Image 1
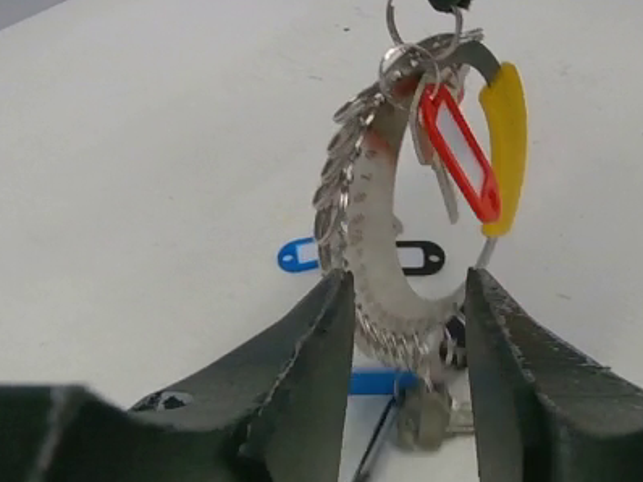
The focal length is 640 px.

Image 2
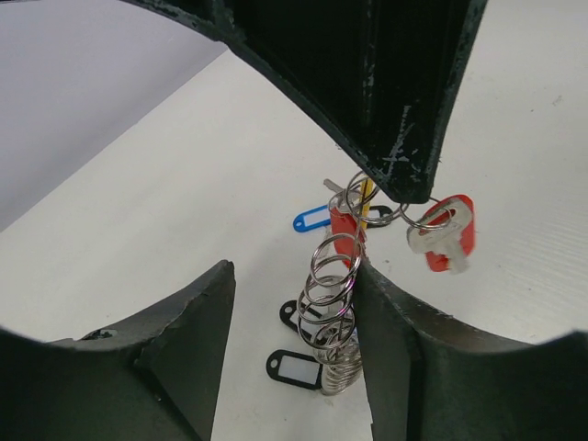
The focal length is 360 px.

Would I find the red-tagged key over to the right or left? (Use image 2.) Right
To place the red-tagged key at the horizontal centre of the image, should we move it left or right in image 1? Left
